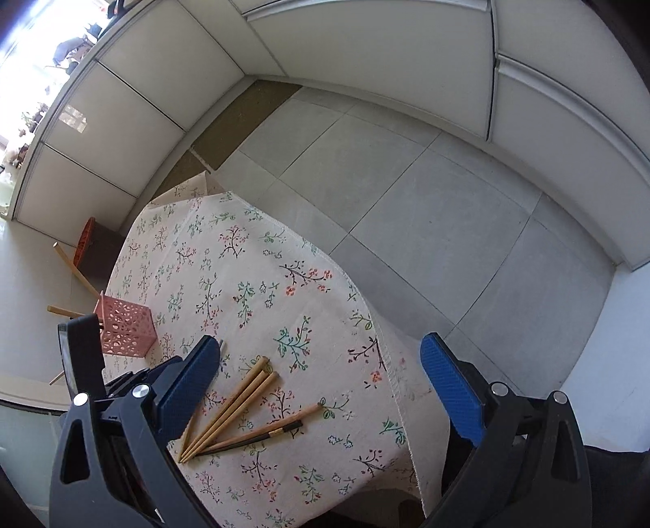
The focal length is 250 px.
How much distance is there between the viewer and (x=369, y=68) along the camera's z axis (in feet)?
1.450

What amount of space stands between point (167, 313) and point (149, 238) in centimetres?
19.4

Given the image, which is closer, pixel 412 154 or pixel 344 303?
pixel 344 303

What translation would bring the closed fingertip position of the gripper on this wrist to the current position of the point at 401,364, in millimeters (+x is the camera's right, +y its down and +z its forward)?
(64, 41, 54)

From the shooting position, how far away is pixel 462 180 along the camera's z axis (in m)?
0.471

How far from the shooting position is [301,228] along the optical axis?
0.604 m

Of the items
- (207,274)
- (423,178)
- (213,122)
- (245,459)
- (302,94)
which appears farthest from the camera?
(213,122)

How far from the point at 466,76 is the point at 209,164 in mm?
936

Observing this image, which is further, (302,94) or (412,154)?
(302,94)

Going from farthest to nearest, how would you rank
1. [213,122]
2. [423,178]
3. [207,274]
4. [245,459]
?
1. [213,122]
2. [423,178]
3. [207,274]
4. [245,459]

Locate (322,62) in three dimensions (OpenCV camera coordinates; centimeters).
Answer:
(0.4, -58.3, 53.4)

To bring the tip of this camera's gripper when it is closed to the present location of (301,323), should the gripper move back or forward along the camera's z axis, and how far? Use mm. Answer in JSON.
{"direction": "forward", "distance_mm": 112}

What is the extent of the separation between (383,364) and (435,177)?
0.463m

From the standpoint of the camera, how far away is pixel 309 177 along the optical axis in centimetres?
64.3

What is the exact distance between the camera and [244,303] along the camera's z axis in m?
0.278

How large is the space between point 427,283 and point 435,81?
0.407 metres

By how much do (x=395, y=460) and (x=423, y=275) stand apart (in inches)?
14.02

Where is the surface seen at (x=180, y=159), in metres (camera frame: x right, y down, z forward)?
(-0.697, -0.541, 1.021)

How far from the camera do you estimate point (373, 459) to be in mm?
176

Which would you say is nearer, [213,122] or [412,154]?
[412,154]

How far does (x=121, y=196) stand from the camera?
892mm

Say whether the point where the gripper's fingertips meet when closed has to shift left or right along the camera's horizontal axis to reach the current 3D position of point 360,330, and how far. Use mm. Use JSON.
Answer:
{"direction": "right", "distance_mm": 36}

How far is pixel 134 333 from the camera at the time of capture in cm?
29.8

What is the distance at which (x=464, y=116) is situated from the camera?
373 mm

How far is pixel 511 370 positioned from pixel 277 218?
647 mm

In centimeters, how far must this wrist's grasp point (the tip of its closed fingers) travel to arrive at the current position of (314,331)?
10.7

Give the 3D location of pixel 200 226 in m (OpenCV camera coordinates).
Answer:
(-0.187, -0.065, 0.356)
